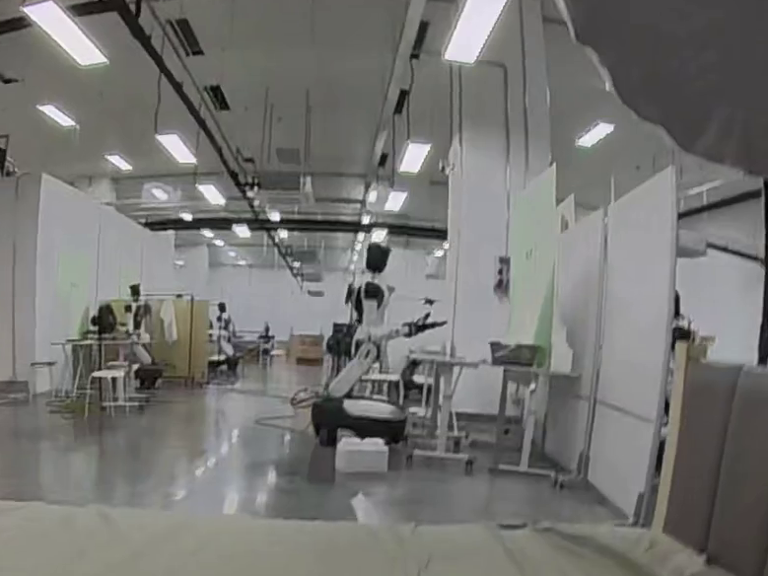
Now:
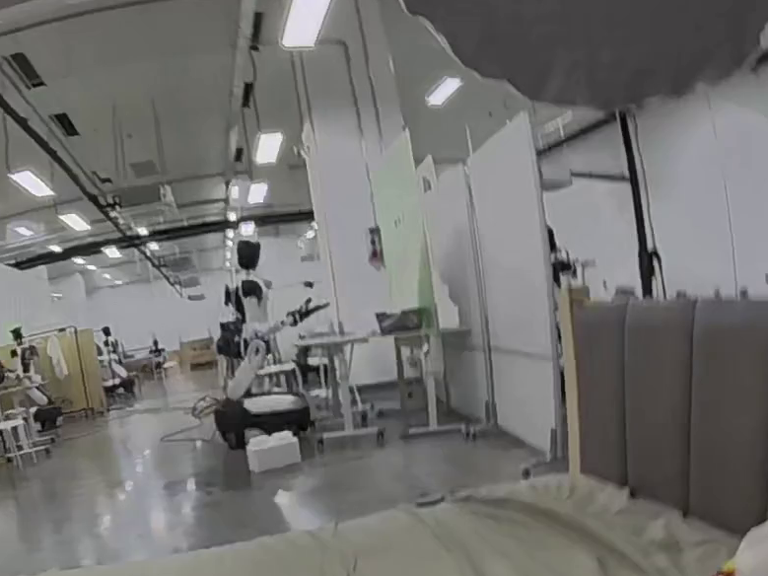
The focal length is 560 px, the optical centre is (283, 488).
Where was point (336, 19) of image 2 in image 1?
[500, 41]
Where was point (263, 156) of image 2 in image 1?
[407, 165]
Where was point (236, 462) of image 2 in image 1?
[323, 458]
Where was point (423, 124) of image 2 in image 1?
[570, 163]
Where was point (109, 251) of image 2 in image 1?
[240, 229]
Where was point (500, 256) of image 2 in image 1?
[623, 310]
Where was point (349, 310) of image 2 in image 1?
[464, 333]
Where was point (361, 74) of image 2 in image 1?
[516, 101]
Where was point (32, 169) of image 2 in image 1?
[178, 133]
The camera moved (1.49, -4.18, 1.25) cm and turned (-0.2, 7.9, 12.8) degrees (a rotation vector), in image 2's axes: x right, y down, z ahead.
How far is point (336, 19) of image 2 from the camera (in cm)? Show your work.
In image 1: (500, 41)
Lens distortion: too large to triangulate
Estimated depth ≈ 479.9 cm
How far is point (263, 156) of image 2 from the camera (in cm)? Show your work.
In image 1: (407, 165)
Lens distortion: too large to triangulate
Estimated depth ≈ 622.4 cm
